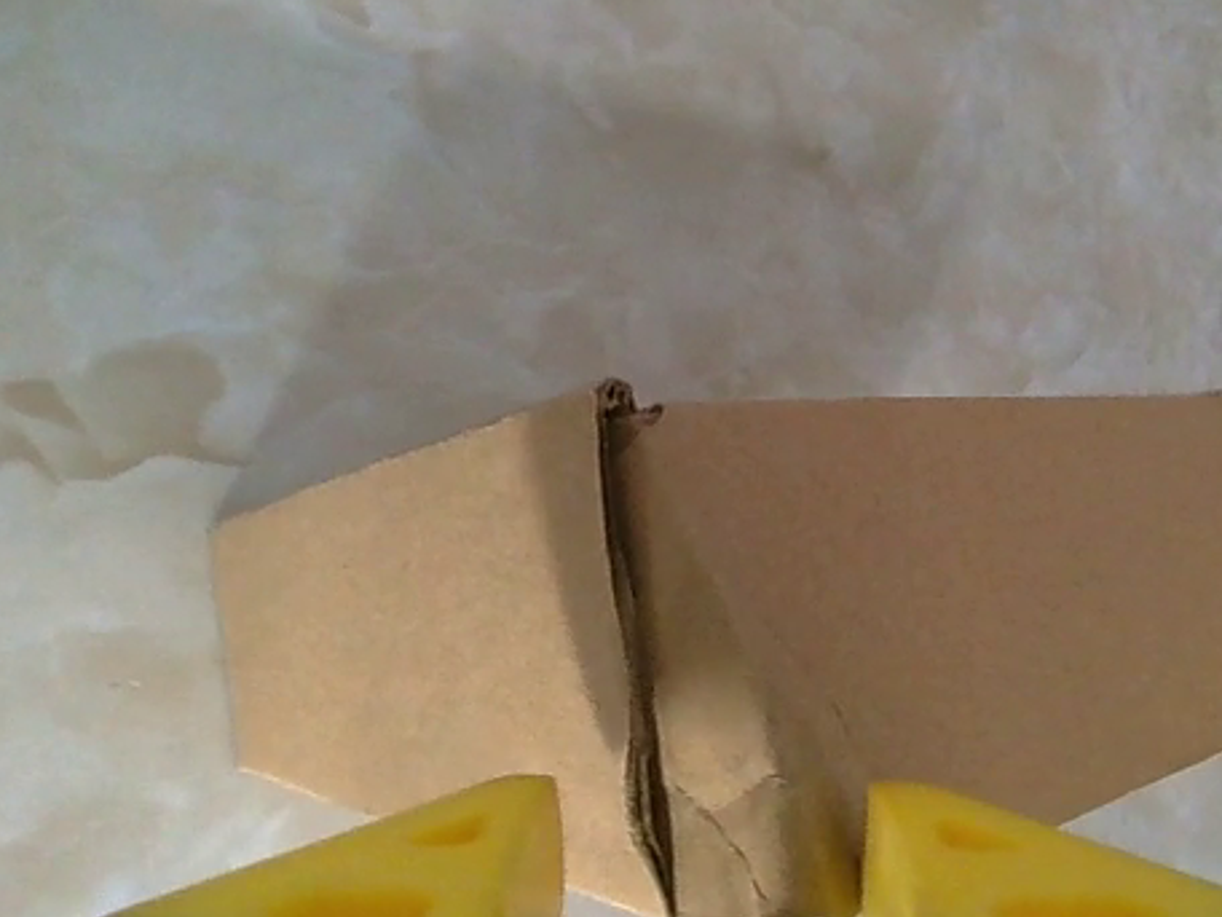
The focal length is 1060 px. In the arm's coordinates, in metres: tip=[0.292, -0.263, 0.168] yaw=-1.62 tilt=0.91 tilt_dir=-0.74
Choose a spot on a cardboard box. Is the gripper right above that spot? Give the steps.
Cardboard box: pixel (722, 615)
Spot straight below the gripper: (231, 734)
Offset right in the picture ≈ 0.009 m
Offset up in the picture ≈ 0.019 m
Picture right, in the arm's axes = (cos(yaw), sin(yaw)) = (cos(-1.62), sin(-1.62)) = (-0.049, -0.999)
Picture up, in the arm's axes = (-sin(yaw), cos(yaw)) = (0.999, -0.049)
Move = offset right × picture right + offset up × picture up = 0.009 × (-0.049, -0.999) + 0.019 × (0.999, -0.049) = (0.019, -0.010) m
New position = tip + move = (0.292, -0.263) + (0.019, -0.010) = (0.311, -0.273) m
Distance to move = √(0.019² + (-0.010)²) = 0.021 m
Lined up (within 0.02 m)? 0.021 ≥ 0.02, so no
